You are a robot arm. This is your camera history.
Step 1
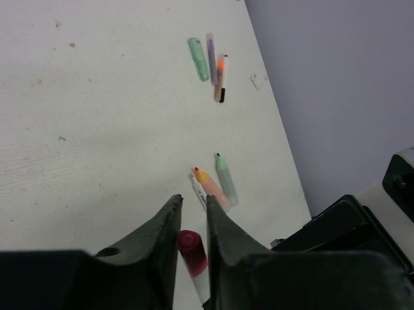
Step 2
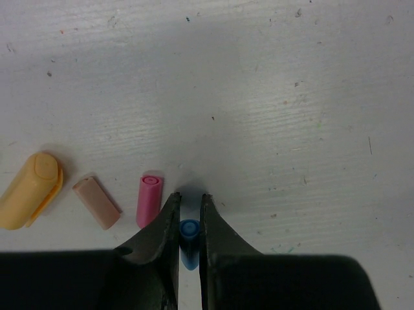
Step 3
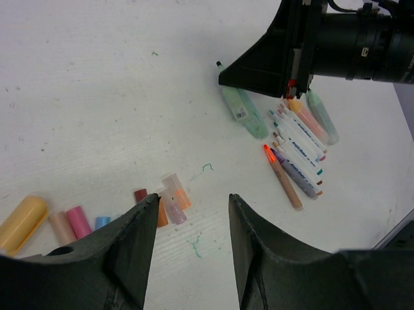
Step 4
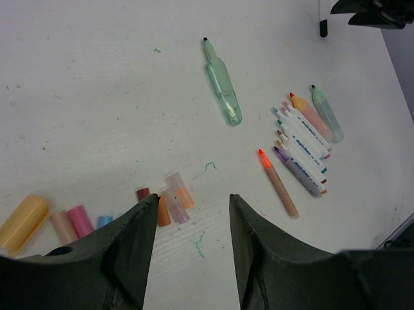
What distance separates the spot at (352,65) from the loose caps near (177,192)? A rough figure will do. 45cm
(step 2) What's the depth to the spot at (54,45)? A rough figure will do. 11cm
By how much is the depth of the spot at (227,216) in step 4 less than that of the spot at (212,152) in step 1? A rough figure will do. 18cm
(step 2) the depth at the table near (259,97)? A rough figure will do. 13cm
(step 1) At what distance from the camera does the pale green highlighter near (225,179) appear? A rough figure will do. 47cm
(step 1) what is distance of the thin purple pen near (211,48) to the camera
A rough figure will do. 53cm
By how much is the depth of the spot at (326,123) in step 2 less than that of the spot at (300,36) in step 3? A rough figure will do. 10cm
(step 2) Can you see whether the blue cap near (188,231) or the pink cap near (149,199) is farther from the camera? The pink cap
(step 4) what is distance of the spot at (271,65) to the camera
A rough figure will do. 38cm
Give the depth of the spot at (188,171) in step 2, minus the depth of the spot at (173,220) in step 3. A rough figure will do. -12cm
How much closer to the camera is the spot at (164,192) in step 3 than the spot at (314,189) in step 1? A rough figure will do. 50cm
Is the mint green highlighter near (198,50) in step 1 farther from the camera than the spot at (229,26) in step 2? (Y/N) Y
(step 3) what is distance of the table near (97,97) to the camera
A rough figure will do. 25cm
